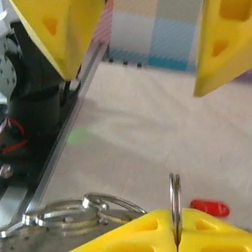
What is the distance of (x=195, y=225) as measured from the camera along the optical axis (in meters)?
0.081

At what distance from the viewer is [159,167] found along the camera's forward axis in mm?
424

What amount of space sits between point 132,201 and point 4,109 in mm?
230

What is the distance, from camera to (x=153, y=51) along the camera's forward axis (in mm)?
701

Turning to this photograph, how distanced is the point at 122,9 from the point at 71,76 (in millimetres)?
579

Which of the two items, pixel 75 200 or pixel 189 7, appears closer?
pixel 75 200

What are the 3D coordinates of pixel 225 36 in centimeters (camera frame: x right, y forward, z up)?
(3.2, 10.0, 2.9)

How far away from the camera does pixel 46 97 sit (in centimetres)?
40.1

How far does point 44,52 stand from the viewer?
115 millimetres

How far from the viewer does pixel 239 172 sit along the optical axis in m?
0.428

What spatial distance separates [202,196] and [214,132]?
0.437 ft

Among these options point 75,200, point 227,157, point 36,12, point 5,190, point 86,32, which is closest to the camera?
point 36,12

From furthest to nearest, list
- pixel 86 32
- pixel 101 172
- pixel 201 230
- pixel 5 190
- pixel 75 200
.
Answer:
pixel 101 172
pixel 5 190
pixel 75 200
pixel 86 32
pixel 201 230

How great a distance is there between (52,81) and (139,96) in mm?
202

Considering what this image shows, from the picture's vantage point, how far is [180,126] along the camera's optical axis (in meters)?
0.497

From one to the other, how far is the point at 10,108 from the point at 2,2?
123 mm

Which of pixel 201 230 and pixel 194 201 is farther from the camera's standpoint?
pixel 194 201

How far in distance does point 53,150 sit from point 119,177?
0.091 metres

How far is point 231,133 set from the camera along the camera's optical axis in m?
0.494

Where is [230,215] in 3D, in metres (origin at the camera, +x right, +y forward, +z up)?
(0.121, 0.371, -0.104)

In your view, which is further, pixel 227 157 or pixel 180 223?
pixel 227 157

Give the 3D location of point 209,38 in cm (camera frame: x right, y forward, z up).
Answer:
(2.7, 10.1, 2.8)

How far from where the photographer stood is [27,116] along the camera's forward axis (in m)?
0.408
